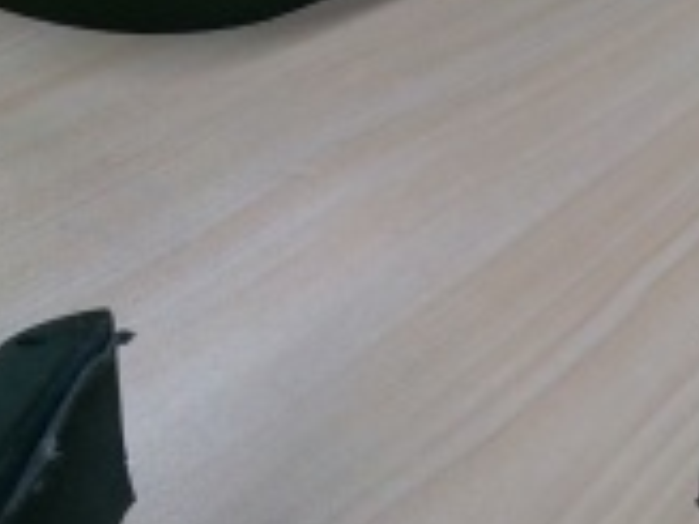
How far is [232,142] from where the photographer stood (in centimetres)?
19.4

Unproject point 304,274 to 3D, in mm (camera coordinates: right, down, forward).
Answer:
(-9, 3, 180)

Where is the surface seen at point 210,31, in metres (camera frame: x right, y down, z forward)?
(-0.031, -0.051, 0.210)

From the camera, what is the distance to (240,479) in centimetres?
15.4

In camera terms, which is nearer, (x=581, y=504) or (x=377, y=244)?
(x=581, y=504)

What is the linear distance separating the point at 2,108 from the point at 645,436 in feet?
0.465

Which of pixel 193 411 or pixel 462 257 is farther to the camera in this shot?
pixel 462 257

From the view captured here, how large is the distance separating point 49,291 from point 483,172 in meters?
0.097

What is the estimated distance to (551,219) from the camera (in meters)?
0.204

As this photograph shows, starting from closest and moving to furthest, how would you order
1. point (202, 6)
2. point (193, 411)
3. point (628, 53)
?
point (193, 411) < point (202, 6) < point (628, 53)

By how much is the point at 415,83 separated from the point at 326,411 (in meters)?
0.088

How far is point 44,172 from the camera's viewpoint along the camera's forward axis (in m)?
0.178

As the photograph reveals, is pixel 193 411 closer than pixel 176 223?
Yes

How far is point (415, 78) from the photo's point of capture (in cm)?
21.8

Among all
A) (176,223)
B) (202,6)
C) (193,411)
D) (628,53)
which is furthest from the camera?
(628,53)

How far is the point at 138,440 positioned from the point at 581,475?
8.1 centimetres

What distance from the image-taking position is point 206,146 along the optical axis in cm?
19.1

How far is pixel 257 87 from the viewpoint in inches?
8.05

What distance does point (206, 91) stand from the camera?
0.200 metres

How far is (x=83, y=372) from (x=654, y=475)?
4.88 inches

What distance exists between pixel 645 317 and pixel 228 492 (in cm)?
9.7

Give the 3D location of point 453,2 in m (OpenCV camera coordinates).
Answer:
(0.026, -0.065, 0.237)

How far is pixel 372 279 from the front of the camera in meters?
0.184
